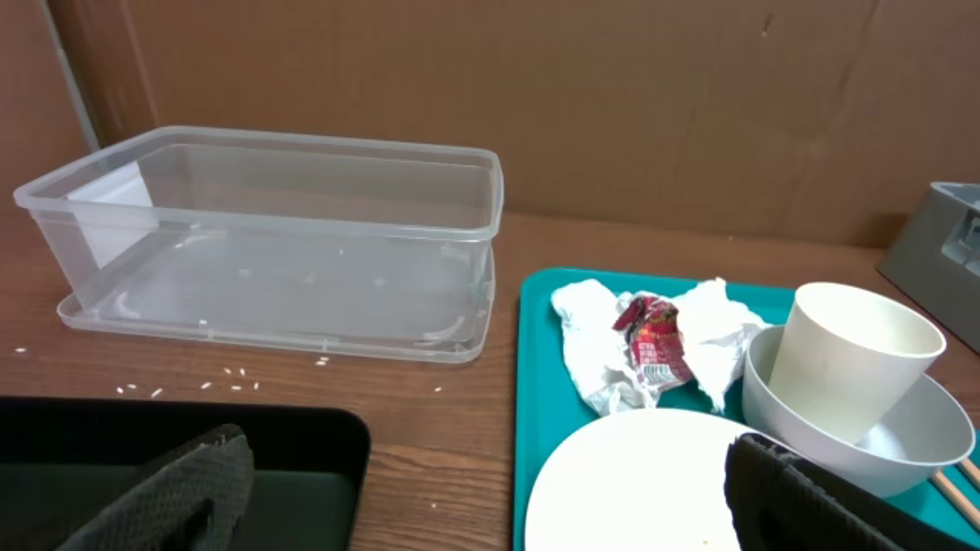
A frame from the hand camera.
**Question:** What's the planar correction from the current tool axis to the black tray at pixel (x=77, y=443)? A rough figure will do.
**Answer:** left by 9 in / down by 5 in

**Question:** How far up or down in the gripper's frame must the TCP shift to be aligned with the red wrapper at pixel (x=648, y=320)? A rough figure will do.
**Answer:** down by 5 in

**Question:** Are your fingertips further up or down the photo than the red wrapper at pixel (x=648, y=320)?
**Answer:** down

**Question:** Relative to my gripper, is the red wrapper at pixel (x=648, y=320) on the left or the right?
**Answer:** right

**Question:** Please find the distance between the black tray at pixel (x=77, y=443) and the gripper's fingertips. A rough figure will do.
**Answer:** 11 in

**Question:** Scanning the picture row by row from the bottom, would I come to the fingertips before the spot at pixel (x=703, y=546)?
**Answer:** no

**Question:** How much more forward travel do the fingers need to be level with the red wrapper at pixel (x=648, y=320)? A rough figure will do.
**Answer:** 10 in

